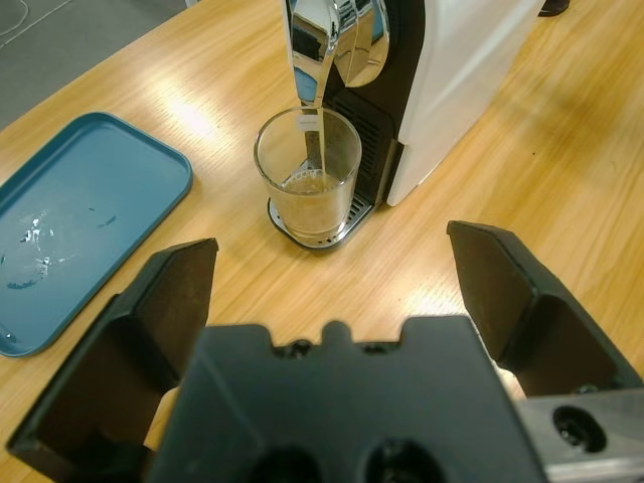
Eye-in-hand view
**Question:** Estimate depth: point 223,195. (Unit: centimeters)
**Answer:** Close to 31.1 centimeters.

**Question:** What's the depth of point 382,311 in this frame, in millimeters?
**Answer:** I'd say 270 millimeters.

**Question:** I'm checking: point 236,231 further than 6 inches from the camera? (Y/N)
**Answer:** Y

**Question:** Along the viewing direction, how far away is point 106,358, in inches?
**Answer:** That's 2.6 inches.

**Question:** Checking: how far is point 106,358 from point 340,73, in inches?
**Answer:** Somewhere around 6.8 inches.

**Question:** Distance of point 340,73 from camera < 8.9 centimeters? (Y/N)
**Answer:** N

